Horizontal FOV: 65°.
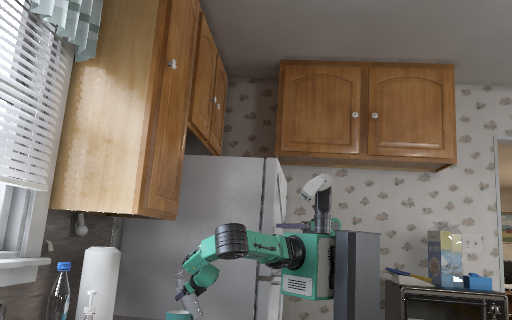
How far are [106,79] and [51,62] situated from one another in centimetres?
18.3

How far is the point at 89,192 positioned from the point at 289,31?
1.350 m

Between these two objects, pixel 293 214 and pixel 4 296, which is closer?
pixel 4 296

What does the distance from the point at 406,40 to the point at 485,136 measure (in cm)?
93.5

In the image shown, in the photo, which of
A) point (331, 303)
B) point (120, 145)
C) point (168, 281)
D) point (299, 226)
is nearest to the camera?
point (120, 145)

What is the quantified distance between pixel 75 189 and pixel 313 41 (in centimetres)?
148.9

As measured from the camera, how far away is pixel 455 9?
6.001 ft

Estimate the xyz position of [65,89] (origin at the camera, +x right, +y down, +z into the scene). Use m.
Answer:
(-0.645, -0.239, 1.349)

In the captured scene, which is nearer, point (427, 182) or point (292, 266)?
point (292, 266)

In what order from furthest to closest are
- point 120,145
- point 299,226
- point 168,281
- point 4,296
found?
point 168,281 → point 299,226 → point 120,145 → point 4,296

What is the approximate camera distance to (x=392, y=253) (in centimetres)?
246.7

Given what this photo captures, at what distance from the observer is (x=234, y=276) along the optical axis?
1754 millimetres

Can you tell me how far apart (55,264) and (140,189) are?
413 millimetres

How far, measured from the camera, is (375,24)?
78.66 inches

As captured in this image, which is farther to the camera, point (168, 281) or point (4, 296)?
point (168, 281)

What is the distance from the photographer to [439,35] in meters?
2.059

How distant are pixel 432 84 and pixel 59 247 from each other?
209.3 centimetres

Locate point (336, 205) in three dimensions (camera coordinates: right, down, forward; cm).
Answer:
(51.6, 29.2, 255.3)

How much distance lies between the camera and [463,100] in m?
2.620

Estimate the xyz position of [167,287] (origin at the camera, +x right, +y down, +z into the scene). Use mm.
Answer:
(-396, 571, 1783)

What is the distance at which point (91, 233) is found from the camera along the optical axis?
1595 millimetres

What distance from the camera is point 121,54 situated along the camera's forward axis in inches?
54.58

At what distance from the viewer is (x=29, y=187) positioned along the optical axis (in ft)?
3.711
